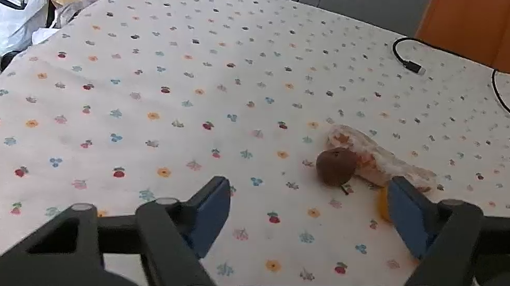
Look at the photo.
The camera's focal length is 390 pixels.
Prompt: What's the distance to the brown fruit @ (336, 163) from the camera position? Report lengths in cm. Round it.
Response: about 24 centimetres

